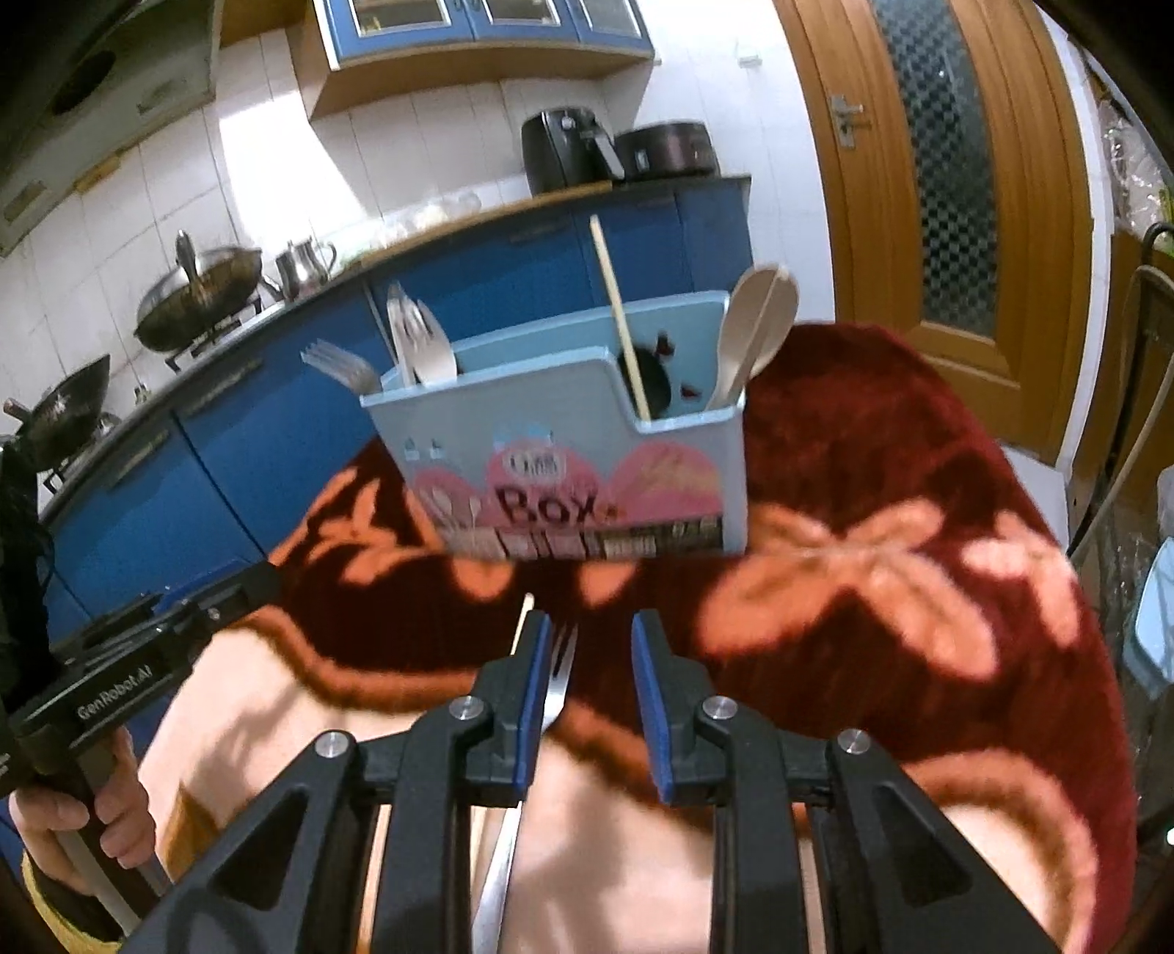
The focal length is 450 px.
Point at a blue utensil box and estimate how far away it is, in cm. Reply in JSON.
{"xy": [532, 455], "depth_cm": 20.0}
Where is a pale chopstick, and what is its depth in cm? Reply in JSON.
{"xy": [625, 339], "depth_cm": 20.9}
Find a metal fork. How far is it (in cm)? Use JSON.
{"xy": [348, 369], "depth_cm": 21.5}
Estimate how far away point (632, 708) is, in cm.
16.4
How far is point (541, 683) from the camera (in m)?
0.09
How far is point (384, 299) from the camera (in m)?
0.64
